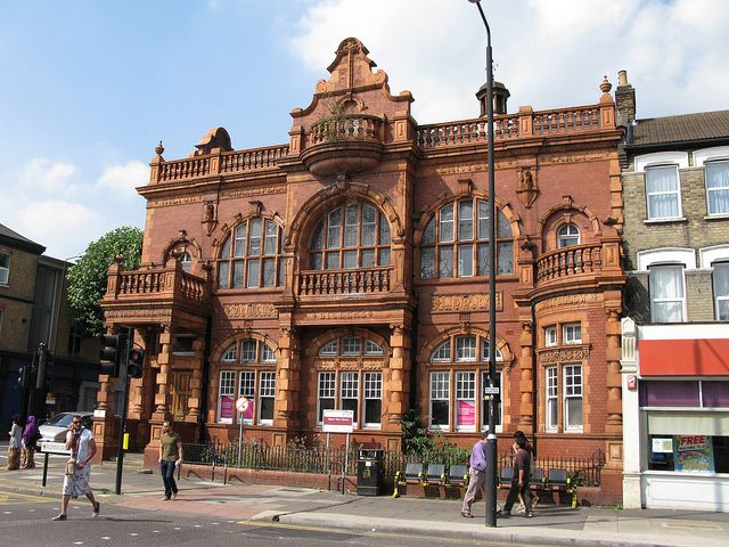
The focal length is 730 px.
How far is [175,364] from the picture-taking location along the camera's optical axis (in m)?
28.6

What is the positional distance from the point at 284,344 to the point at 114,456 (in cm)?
765

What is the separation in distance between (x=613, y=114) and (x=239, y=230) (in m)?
14.4

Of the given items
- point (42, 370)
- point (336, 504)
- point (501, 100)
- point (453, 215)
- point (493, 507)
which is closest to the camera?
point (493, 507)

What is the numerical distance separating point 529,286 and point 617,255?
3.92 meters

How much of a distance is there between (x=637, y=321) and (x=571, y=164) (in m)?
5.92

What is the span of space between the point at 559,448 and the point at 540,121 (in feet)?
35.7

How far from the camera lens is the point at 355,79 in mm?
27297

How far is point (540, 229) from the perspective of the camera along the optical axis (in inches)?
945

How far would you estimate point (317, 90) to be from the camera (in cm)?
2769

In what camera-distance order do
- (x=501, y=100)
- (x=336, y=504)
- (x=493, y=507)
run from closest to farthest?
(x=493, y=507), (x=336, y=504), (x=501, y=100)

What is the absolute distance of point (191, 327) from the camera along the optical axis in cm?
2739

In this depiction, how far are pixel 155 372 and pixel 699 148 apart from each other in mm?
21449

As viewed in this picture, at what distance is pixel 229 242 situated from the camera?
2892cm

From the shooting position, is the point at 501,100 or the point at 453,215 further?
the point at 501,100

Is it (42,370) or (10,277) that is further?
(10,277)

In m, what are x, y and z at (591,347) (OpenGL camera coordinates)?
(6.40, -2.07, -20.67)

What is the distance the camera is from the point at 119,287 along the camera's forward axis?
27.2 metres

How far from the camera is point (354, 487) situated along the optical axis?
20281 mm

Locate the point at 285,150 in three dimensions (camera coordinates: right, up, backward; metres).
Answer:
(-3.06, 4.73, -28.33)

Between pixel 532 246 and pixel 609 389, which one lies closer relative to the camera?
pixel 609 389

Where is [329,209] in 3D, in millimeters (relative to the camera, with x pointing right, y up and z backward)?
(-1276, 2364, -26953)

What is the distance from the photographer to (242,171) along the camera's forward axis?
94.6 feet
